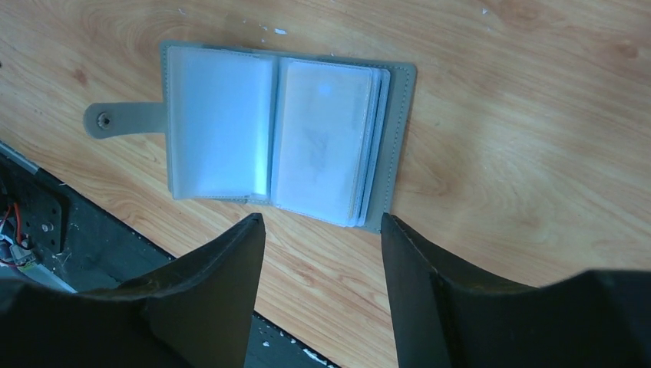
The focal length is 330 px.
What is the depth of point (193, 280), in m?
0.073
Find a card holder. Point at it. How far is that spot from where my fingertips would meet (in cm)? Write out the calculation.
Where the fingertips would meet: at (309, 222), depth ≈ 14.9 cm
Card holder: at (193, 139), depth ≈ 20.0 cm
Forward = object depth - fingertip depth = 20.0 - 14.9 = 5.1 cm
Right of the fingertips ≈ -7.3 cm
Down from the fingertips ≈ -4.4 cm
Distance = √(forward² + right² + down²) = √(5.1² + (-7.3)² + (-4.4)²) = 9.9 cm
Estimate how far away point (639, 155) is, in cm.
15.4
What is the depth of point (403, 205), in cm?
20.4
